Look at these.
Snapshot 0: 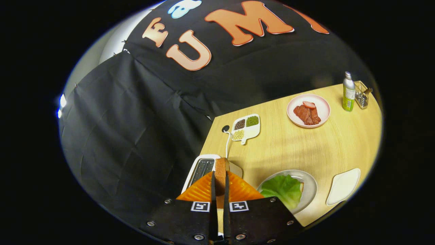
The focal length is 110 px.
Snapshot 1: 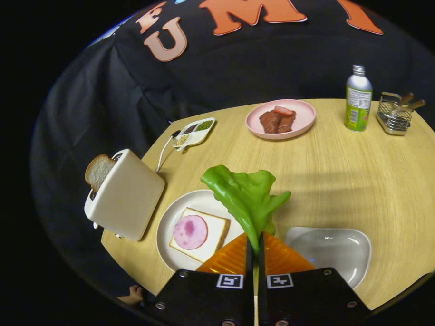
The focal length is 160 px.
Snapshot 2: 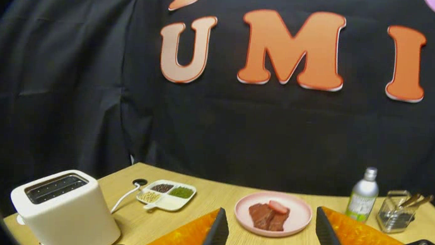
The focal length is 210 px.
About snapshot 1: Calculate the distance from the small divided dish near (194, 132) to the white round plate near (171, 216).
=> around 13.9 inches
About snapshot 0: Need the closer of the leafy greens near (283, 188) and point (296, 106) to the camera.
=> the leafy greens near (283, 188)
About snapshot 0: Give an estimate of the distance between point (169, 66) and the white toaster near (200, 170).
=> around 35.0 inches
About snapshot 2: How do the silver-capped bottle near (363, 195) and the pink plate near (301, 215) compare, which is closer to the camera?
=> the silver-capped bottle
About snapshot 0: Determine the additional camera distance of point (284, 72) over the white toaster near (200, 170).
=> around 6.1 inches
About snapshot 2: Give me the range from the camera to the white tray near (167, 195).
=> around 22.4 inches
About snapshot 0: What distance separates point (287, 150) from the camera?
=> around 13.7 inches
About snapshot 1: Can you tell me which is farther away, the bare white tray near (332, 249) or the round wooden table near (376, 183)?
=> the round wooden table
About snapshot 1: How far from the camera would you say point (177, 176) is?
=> around 17.5 inches
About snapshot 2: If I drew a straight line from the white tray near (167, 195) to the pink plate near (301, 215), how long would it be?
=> around 15.0 inches
